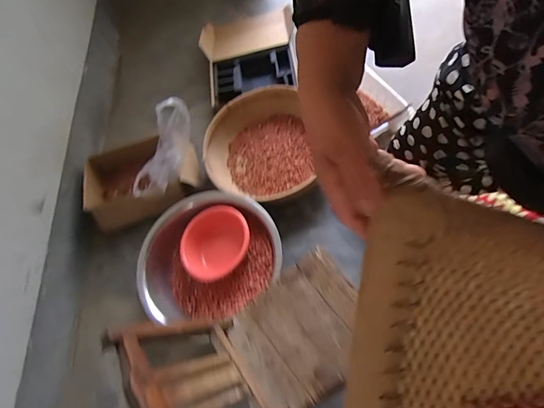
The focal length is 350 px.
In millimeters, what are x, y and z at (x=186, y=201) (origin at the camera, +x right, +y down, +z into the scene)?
(-292, -7, 1205)

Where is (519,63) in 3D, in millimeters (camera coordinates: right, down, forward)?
(143, -82, 204)

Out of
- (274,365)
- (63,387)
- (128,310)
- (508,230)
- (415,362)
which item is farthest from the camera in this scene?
(128,310)

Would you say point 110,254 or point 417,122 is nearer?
point 417,122

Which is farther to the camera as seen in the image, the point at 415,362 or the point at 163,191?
the point at 163,191

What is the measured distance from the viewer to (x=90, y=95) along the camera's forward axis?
1.872 metres

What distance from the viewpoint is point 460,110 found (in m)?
0.549

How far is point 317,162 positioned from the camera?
311 millimetres

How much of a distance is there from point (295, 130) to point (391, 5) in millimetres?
1095

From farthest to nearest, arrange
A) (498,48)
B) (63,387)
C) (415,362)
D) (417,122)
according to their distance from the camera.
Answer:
(63,387)
(417,122)
(415,362)
(498,48)

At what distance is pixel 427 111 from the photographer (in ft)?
2.017

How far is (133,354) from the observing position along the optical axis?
551 mm

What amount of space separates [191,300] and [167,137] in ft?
1.882

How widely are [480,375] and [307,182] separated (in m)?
0.865

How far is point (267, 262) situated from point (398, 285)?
78.5 centimetres

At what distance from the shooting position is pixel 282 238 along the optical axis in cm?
116.7

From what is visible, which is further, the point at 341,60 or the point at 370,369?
the point at 370,369

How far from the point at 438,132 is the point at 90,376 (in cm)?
119.5

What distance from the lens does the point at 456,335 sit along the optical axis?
13.42 inches

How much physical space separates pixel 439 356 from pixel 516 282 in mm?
100

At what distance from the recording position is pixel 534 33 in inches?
7.28

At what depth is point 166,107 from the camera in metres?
1.165

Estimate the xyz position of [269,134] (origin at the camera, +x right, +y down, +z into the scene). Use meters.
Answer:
(-0.011, -0.282, 1.422)
